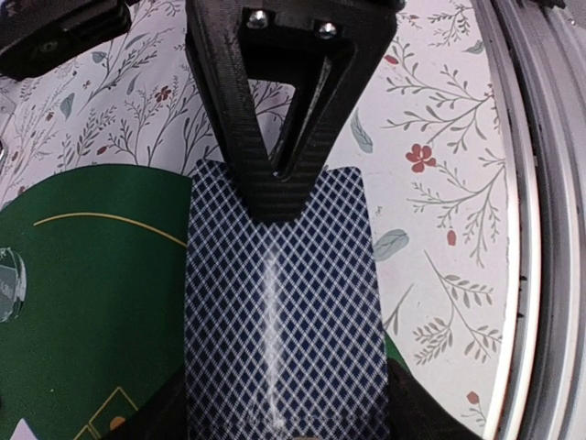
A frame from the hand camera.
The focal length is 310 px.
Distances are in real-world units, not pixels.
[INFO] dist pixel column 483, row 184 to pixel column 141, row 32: 0.313 meters
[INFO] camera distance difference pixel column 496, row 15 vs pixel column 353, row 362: 0.138 meters
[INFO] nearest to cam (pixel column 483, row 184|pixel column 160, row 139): pixel column 483, row 184
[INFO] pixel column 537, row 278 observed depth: 0.153 meters
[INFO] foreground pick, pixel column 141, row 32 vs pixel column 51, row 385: pixel column 51, row 385
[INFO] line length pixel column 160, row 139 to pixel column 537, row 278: 0.264 meters
